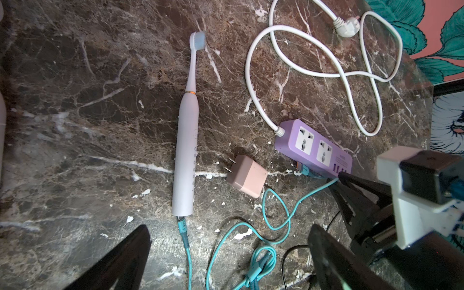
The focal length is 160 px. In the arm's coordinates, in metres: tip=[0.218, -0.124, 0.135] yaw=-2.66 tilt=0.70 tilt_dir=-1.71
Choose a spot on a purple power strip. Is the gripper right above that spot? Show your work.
Purple power strip: pixel (302, 143)
Going straight down, the gripper lands at: (188, 195)
Offset right in the picture ≈ 0.173 m
Offset up in the picture ≈ 0.060 m
Picture right, in the arm's axes = (cos(yaw), sin(yaw)) = (cos(-2.66), sin(-2.66)) = (-0.886, -0.463)
Picture up, in the arm's axes = (-sin(yaw), cos(yaw)) = (0.463, -0.886)
Move = offset right × picture right + offset up × picture up = 0.173 × (-0.886, -0.463) + 0.060 × (0.463, -0.886) = (-0.125, -0.133) m
Goal = tip + move = (0.218, -0.124) + (-0.125, -0.133) = (0.093, -0.257) m
Length of the move = √((-0.125)² + (-0.133)²) = 0.183 m
Lined up (within 0.02 m)? 0.183 ≥ 0.02, so no
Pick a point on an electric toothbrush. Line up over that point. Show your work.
Electric toothbrush: pixel (187, 128)
Going straight down, the gripper lands at: (188, 195)
Offset right in the picture ≈ -0.002 m
Offset up in the picture ≈ 0.072 m
Picture right, in the arm's axes = (cos(yaw), sin(yaw)) = (cos(-2.66), sin(-2.66)) = (-0.886, -0.463)
Picture up, in the arm's axes = (-sin(yaw), cos(yaw)) = (0.463, -0.886)
Move = offset right × picture right + offset up × picture up = -0.002 × (-0.886, -0.463) + 0.072 × (0.463, -0.886) = (0.035, -0.063) m
Goal = tip + move = (0.218, -0.124) + (0.035, -0.063) = (0.253, -0.187) m
Length of the move = √(0.035² + (-0.063)²) = 0.072 m
Lined up already (within 0.02 m)? 0.072 ≥ 0.02, so no
